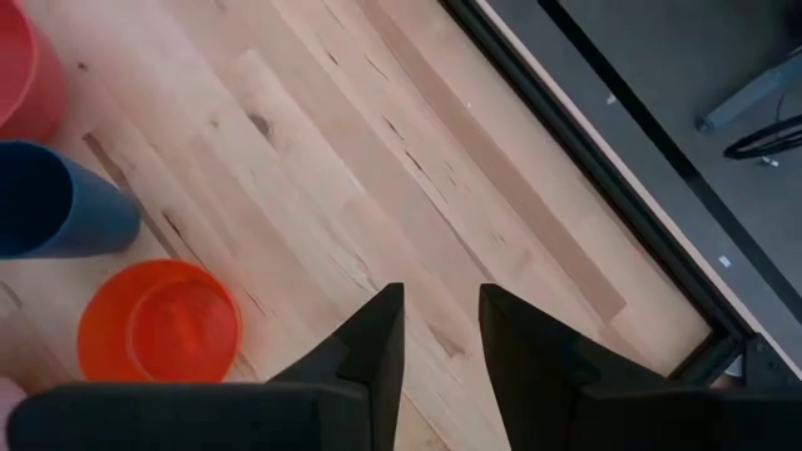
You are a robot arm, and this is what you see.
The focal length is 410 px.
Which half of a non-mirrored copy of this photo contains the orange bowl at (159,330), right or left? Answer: Left.
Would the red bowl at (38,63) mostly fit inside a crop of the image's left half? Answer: Yes.
